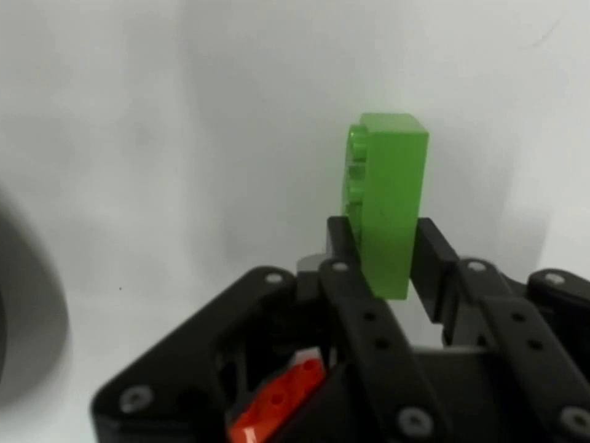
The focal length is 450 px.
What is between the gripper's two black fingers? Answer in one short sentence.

A green toy brick is between the gripper's fingers.

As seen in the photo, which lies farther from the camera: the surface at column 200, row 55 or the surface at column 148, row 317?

In this photo, of the surface at column 200, row 55 and the surface at column 148, row 317, the more distant one is the surface at column 148, row 317.

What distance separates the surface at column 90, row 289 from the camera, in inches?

Seen from the camera, the surface at column 90, row 289 lies at a depth of 8.3 inches.

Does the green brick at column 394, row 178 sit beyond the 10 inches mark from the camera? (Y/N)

N

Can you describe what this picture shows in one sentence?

A black robotic gripper holds a green studded toy brick above a white surface, with a red studded piece visible among the gripper's parts and a dark rounded object at the left edge.

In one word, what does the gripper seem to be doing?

Grasping

